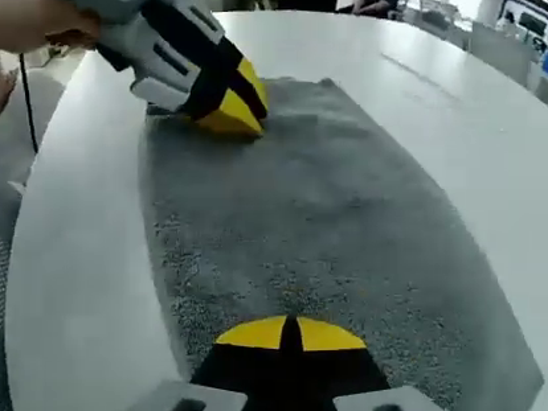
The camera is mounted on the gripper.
- how much farther the towel near (315,208) is than point (348,258) (millimetres): 25
- point (396,81) distance from lens (millimetres): 335
- foreground pick, point (375,283) vs point (295,151): point (375,283)
- viewer distance to point (347,249) (millimetres): 145
- 3D dist the towel near (315,208) to point (396,81) (millimetres): 283
- point (105,290) depth value (millimetres): 122
- point (159,72) depth (millimetres): 131
- straight-line distance point (105,290) to point (348,258) (millimetres): 129
